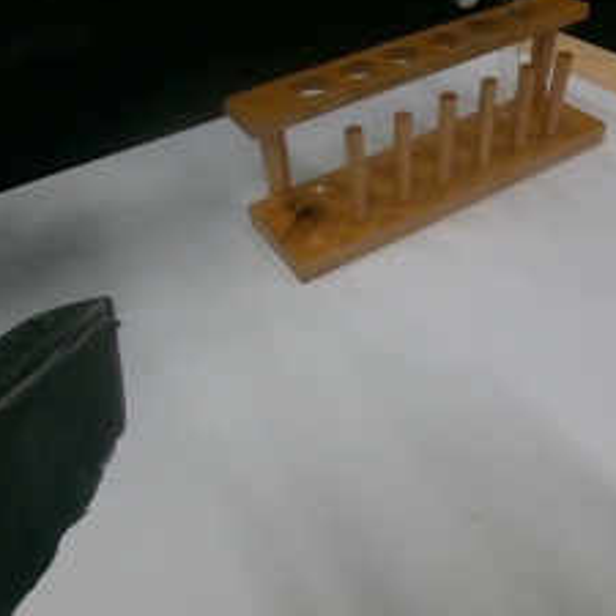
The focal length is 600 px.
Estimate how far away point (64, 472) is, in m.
0.07
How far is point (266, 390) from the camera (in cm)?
28.0
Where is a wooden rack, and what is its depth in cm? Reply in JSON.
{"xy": [327, 217], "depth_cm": 34.8}
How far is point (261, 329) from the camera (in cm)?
30.8
